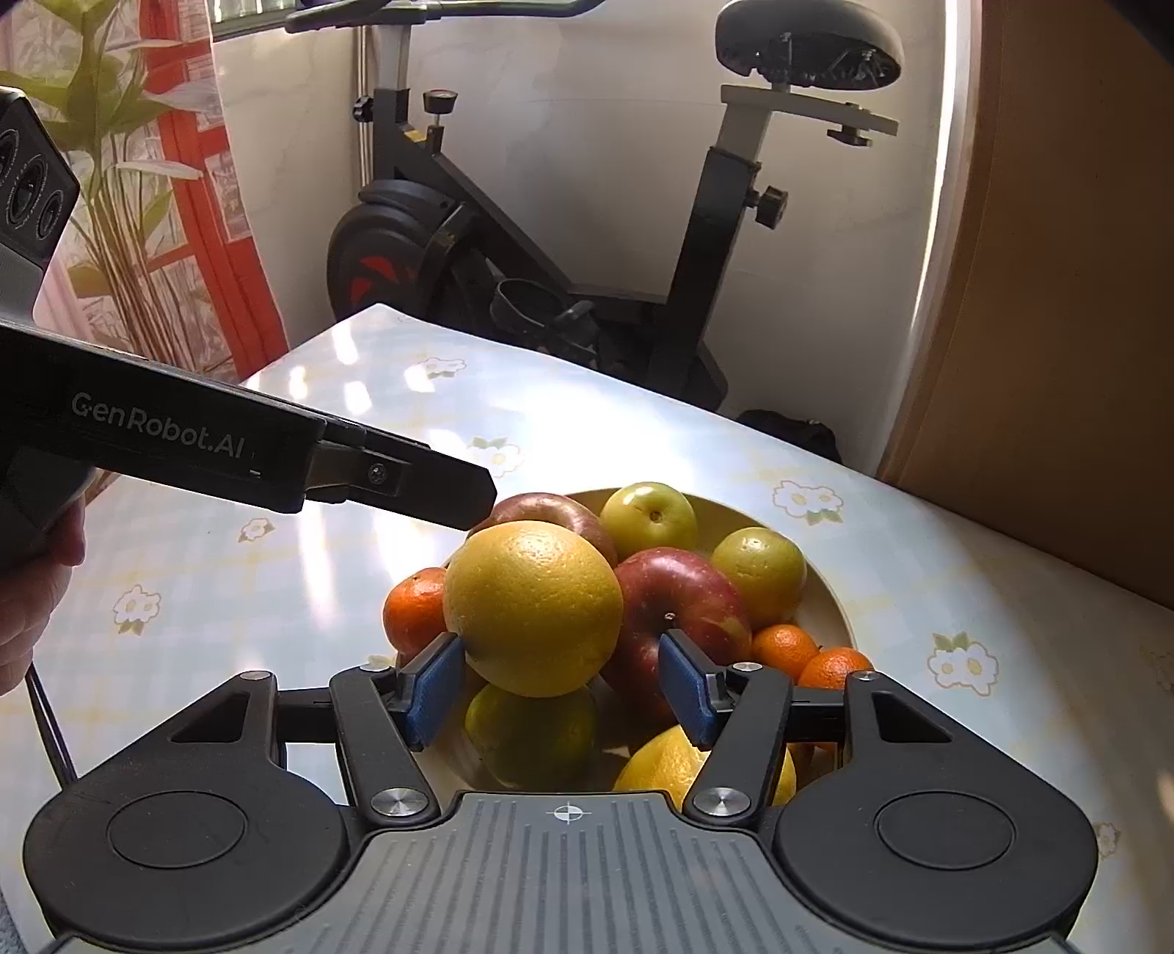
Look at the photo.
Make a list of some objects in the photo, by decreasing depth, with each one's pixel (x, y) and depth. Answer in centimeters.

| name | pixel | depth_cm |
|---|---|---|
| black exercise bike | [422, 240] | 83.6 |
| red apple | [564, 511] | 23.1 |
| yellow lemon | [768, 572] | 22.1 |
| round fruit plate | [452, 765] | 20.1 |
| red apple | [663, 588] | 18.9 |
| yellow lemon | [668, 762] | 15.8 |
| yellow lemon | [536, 610] | 14.8 |

